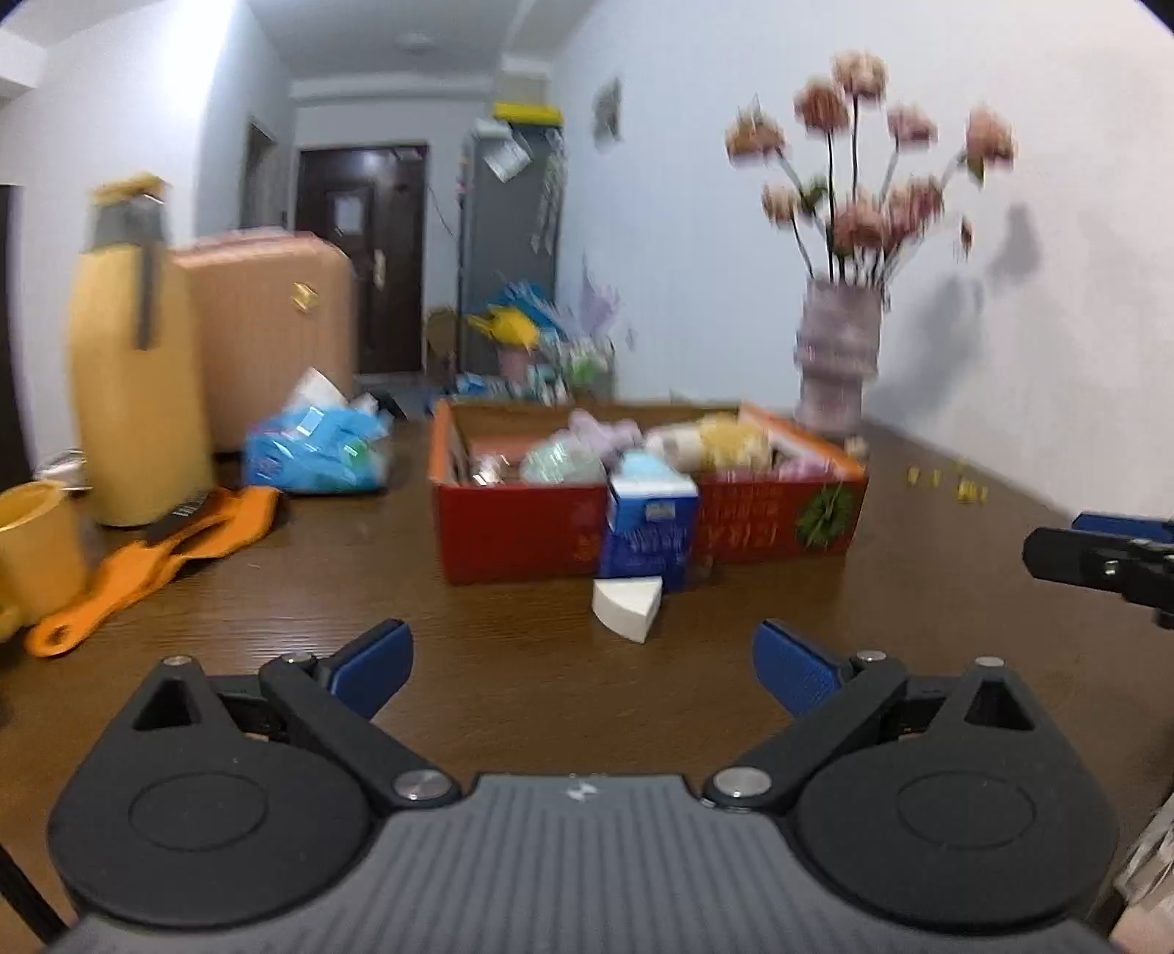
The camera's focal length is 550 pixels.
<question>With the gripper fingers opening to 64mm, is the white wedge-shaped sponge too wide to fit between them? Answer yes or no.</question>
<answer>No</answer>
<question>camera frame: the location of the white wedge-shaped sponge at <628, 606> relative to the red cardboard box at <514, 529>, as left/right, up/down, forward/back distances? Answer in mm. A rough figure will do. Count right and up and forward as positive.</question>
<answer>69, -42, -33</answer>
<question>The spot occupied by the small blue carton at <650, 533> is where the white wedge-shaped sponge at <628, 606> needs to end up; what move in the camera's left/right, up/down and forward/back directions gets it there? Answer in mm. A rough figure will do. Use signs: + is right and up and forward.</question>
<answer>15, 41, 21</answer>
